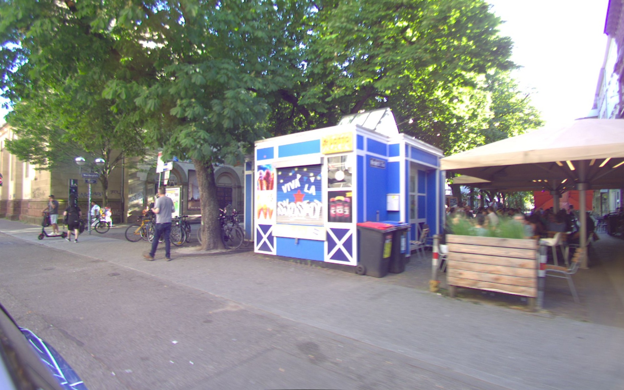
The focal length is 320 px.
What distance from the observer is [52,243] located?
12738mm

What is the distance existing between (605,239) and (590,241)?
1.45 meters

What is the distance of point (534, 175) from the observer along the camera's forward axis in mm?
11424

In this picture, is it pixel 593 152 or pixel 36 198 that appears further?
pixel 36 198

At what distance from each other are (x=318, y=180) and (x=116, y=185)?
21.4 meters

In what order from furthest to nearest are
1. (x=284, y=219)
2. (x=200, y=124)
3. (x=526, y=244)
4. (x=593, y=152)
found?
(x=200, y=124) → (x=284, y=219) → (x=593, y=152) → (x=526, y=244)

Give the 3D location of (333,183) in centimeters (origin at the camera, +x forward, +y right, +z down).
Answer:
(726, 60, -22)

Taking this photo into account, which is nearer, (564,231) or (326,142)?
(326,142)

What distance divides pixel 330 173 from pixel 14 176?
3195 centimetres

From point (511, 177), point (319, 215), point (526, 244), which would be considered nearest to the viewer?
point (526, 244)

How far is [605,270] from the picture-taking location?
7735 millimetres

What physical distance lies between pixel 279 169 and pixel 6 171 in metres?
36.4

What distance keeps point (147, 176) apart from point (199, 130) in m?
19.0

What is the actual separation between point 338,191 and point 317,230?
3.31ft

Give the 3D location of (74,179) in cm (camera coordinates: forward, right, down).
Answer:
(2156, -1547, -93)

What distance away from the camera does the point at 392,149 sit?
8068 millimetres

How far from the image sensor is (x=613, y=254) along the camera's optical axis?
10.2 meters

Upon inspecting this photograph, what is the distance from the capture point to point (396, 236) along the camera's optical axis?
6.79 m

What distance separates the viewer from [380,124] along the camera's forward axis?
30.7ft

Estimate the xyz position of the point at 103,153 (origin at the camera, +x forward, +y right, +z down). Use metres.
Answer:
(20.09, -12.59, -2.44)

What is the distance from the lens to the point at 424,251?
27.5ft

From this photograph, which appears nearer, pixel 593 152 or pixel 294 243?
pixel 593 152

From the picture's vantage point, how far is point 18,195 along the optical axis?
27.3 metres
